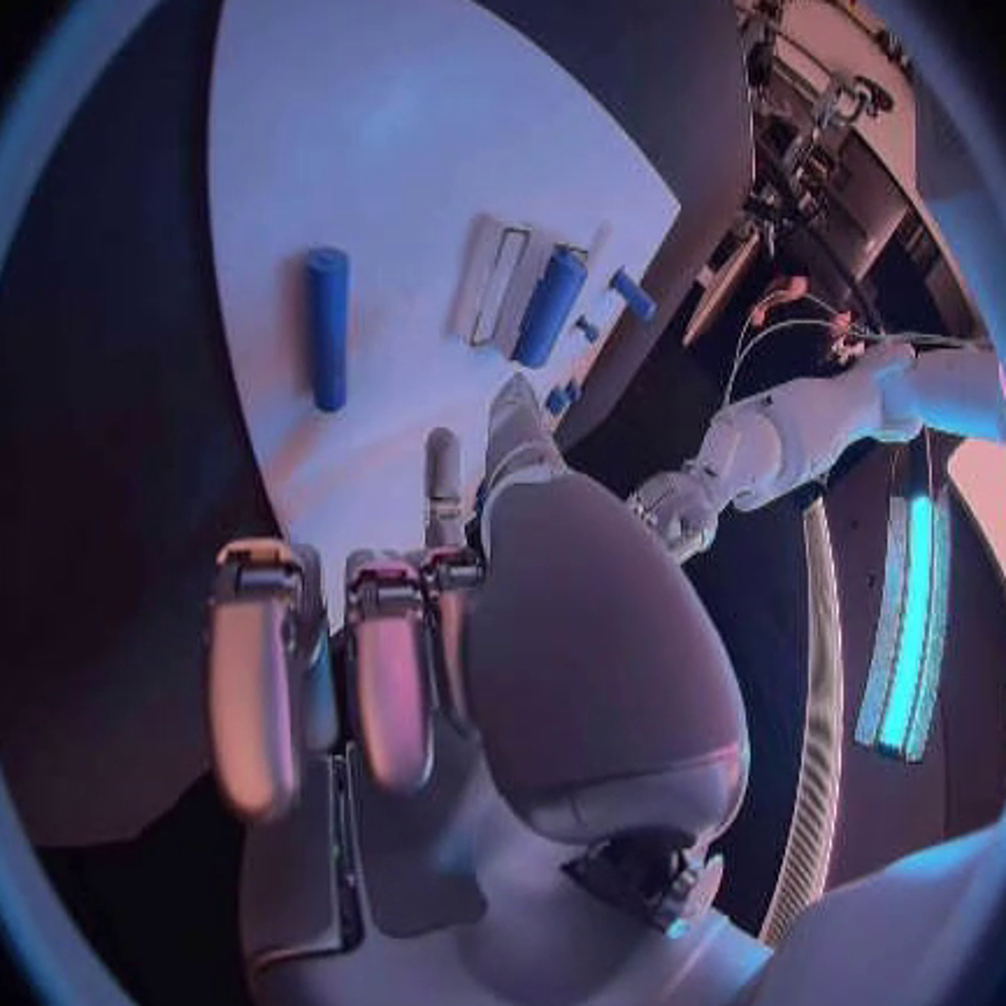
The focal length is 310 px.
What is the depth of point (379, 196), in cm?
8.3
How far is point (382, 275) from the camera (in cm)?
10.6
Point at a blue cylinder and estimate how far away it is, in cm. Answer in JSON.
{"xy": [328, 270], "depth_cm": 7.6}
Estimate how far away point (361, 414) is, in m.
0.150
